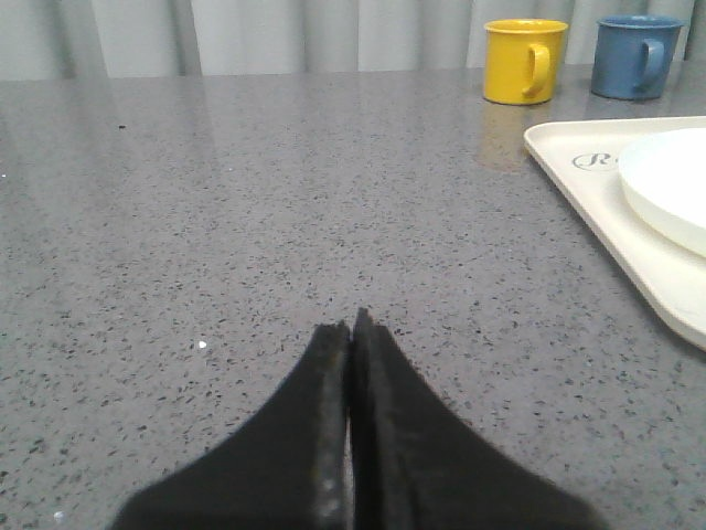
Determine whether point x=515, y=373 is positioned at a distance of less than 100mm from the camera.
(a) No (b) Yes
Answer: a
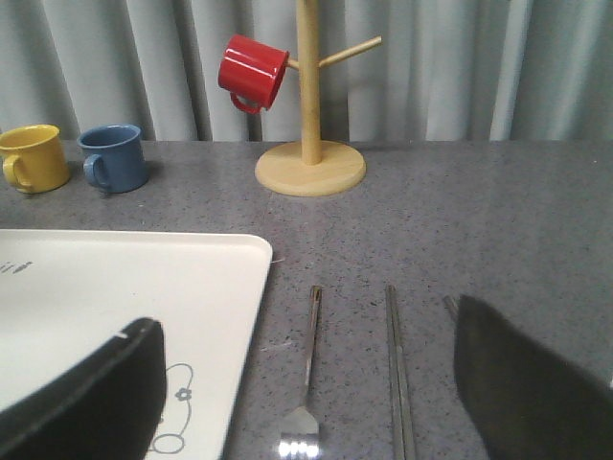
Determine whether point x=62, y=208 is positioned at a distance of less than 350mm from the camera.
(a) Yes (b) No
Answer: b
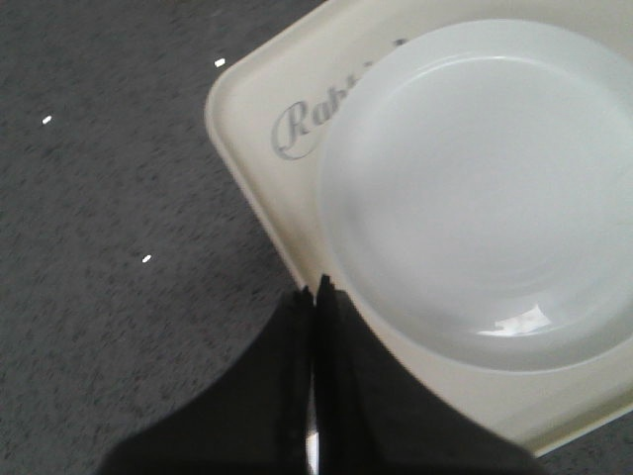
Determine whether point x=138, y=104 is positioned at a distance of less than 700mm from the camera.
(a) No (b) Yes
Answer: b
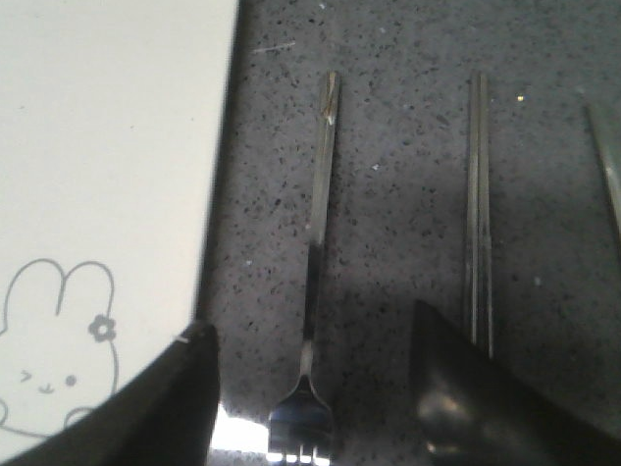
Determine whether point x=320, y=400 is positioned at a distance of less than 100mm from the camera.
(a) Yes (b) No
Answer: b
